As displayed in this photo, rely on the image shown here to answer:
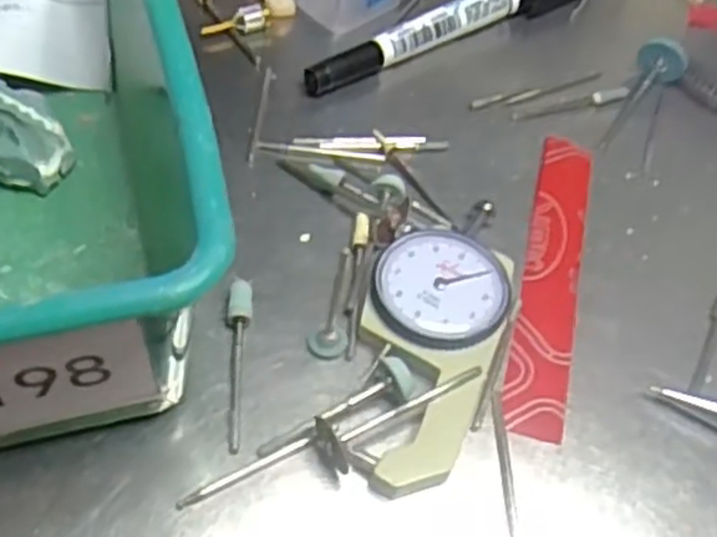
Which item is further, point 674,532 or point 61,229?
point 61,229

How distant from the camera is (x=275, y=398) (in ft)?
0.700

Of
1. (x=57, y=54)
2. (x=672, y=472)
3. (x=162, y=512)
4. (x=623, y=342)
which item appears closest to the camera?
(x=162, y=512)

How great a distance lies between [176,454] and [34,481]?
0.034 metres

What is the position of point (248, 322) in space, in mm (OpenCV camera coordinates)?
(-30, 15, 221)

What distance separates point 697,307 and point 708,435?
4.3 centimetres

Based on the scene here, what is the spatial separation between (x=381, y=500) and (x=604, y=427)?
0.064 meters

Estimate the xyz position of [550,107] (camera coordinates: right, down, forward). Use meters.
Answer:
(0.066, -0.055, 0.296)

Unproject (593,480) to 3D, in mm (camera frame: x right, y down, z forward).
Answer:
(59, 54, 212)

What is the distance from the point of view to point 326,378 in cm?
21.9

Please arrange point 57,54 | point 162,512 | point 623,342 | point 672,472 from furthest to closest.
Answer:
point 57,54 > point 623,342 > point 672,472 > point 162,512

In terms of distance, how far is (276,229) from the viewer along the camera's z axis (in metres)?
0.247

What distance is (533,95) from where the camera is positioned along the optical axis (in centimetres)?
29.9

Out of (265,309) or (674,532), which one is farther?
(265,309)

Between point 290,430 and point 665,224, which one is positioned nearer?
point 290,430

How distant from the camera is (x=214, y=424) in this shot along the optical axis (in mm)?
206

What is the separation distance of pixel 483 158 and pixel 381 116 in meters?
0.037

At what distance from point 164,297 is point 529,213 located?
146 mm

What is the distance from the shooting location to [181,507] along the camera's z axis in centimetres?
19.1

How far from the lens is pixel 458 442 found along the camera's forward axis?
0.206 meters

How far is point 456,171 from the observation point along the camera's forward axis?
272 mm

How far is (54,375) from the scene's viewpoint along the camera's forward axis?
0.170m
